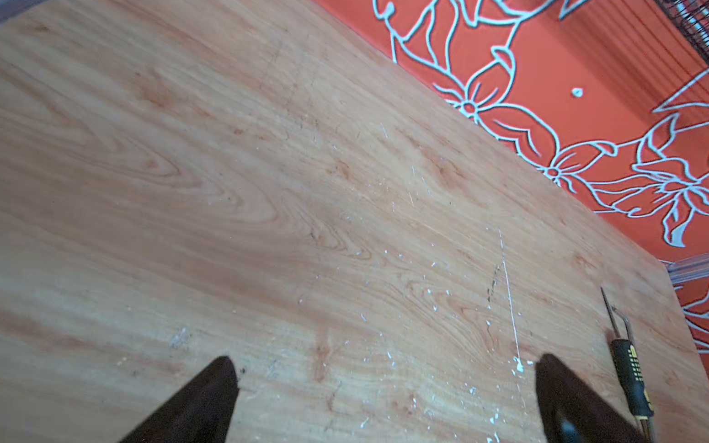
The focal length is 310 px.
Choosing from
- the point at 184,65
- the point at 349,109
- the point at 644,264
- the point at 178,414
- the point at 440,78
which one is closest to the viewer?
the point at 178,414

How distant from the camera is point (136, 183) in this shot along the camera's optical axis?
254 millimetres

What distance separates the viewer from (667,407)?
1.519 ft

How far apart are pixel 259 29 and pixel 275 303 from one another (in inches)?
12.22

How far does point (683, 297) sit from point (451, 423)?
2.701 feet

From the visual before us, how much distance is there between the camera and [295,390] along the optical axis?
25.0 cm

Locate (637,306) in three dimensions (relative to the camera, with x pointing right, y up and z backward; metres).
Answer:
(0.534, -0.150, -0.544)

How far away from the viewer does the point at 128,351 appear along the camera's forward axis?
8.56 inches

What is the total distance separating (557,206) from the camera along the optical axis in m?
0.551

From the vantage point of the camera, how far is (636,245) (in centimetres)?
65.2

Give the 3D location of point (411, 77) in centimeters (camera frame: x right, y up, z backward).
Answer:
(9.6, 22.4, -48.8)

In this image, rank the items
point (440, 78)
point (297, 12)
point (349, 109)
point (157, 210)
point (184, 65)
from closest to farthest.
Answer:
point (157, 210) → point (184, 65) → point (349, 109) → point (297, 12) → point (440, 78)

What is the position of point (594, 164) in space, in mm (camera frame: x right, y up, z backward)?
(479, 106, -562)

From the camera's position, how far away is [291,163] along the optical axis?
325 mm

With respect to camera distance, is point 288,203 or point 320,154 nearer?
point 288,203

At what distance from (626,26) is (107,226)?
0.637m

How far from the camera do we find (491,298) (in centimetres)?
38.0

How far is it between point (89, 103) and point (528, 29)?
0.532 metres

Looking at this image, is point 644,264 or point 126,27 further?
point 644,264

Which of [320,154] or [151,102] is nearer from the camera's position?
[151,102]

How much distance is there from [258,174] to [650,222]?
82.9 cm

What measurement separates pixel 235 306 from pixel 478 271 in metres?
0.285

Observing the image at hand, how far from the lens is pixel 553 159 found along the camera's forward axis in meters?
0.578
